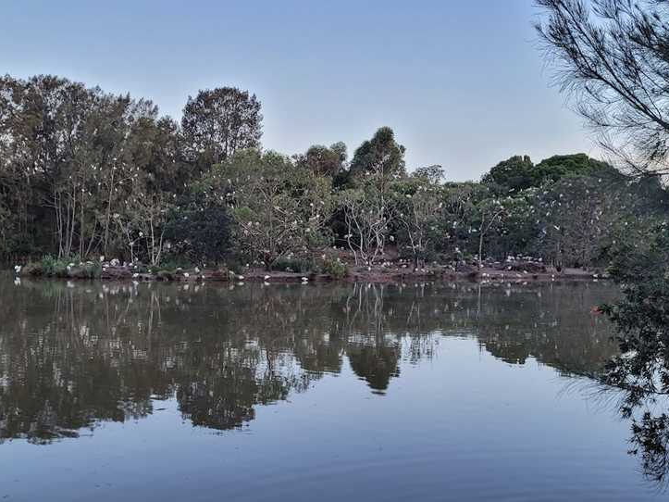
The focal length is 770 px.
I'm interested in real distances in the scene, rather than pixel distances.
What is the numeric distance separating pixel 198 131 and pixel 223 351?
26.5 metres

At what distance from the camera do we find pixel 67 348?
912 centimetres

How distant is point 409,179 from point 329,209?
17.6 ft

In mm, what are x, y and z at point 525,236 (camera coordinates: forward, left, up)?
(27916, -6878, 518)

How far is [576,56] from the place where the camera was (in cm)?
466

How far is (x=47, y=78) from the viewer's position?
93.3 ft

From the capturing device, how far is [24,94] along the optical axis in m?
28.0

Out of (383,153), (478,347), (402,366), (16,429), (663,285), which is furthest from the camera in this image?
(383,153)

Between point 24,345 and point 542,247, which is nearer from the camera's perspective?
point 24,345

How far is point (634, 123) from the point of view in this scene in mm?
4589

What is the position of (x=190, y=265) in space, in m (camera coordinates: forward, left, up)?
(22.57, 4.28, -0.42)

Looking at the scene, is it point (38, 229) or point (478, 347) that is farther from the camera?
point (38, 229)

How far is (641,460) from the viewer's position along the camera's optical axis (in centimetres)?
543

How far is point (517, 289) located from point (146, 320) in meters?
11.9

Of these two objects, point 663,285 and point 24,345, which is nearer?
point 663,285

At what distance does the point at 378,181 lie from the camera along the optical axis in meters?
27.3

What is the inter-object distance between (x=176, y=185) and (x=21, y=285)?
14.7 m

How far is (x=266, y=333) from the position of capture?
11036 millimetres

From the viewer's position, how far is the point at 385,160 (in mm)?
33498

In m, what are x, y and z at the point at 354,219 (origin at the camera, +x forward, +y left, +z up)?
(25.40, -0.67, 1.06)

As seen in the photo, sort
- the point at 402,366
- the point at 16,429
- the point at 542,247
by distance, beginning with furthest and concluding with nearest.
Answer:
1. the point at 542,247
2. the point at 402,366
3. the point at 16,429

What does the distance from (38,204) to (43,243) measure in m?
1.95

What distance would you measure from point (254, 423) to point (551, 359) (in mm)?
4778
